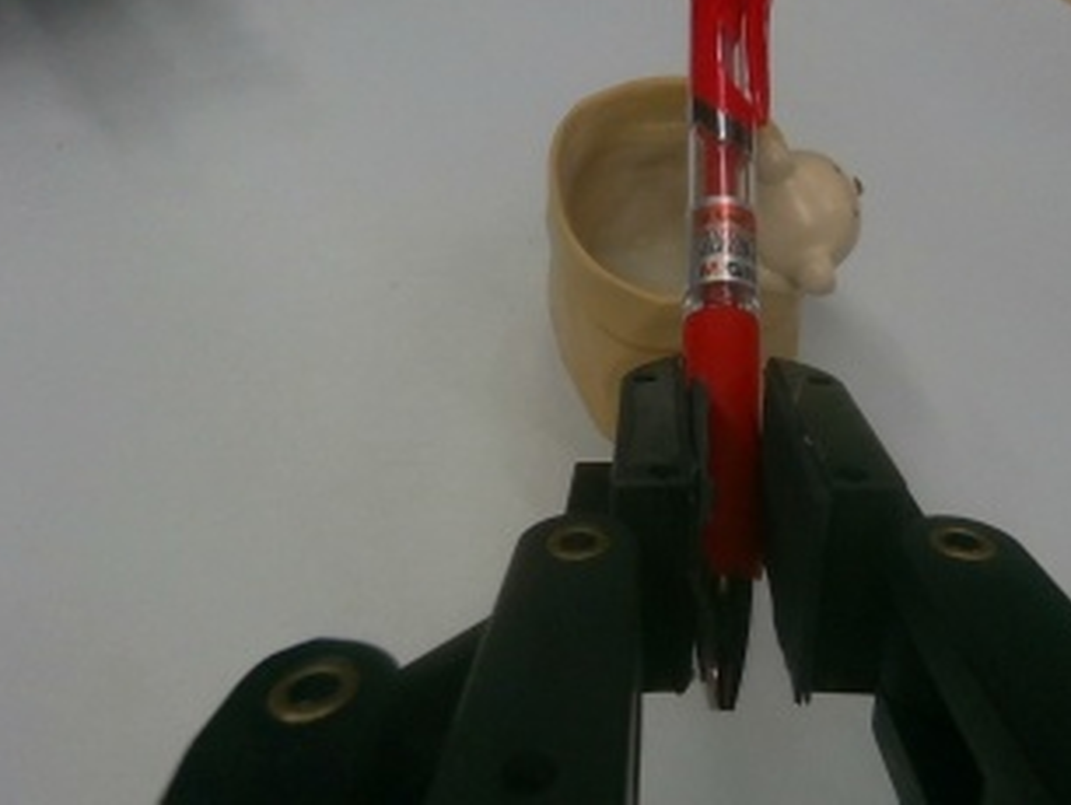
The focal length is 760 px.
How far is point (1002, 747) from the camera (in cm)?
5.2
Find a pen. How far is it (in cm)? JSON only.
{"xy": [708, 145], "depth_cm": 11.6}
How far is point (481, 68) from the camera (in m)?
0.322
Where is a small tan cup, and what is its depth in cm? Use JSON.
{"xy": [617, 159], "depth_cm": 22.3}
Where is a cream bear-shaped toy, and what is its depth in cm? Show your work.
Location: (806, 194)
Opposite edges: (808, 152), (808, 292)
Apparent size = 292 - 152 = 140 px
True size ~ 3.0 cm
Depth = focal length * true size / apparent size = 760 * 3.0 / 140 = 16.3 cm
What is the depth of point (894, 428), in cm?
25.1
